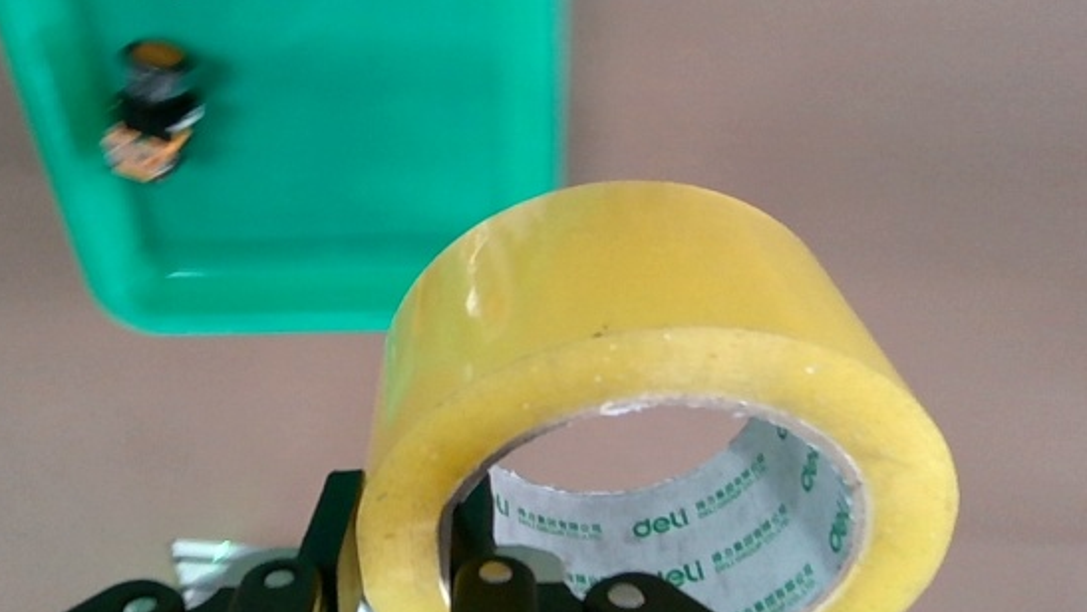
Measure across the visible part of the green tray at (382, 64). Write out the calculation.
Physical size ≈ 26.5 cm
Edge pixels: (0, 35), (565, 35)
Size in the image = 565 - 0 = 565 px
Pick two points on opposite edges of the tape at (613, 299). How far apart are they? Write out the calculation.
Physical size ≈ 9.5 cm
Edge pixels: (373, 423), (935, 429)
Size in the image = sqrt((935 - 373)^2 + (429 - 423)^2) = 562 px
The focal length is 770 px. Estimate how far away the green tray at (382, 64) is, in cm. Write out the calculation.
Distance from the camera = focal length * physical size / size in the image = 770 * 26.5 / 565 = 36.1 cm
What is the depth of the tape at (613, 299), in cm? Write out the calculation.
Distance from the camera = focal length * physical size / size in the image = 770 * 9.5 / 562 = 13.0 cm
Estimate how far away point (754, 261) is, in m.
0.133
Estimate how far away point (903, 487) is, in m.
0.133
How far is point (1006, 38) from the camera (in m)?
0.376
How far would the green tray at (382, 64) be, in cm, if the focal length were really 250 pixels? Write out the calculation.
Distance from the camera = focal length * physical size / size in the image = 250 * 26.5 / 565 = 11.7 cm
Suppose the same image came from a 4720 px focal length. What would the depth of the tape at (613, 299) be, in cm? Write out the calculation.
Distance from the camera = focal length * physical size / size in the image = 4720 * 9.5 / 562 = 79.8 cm
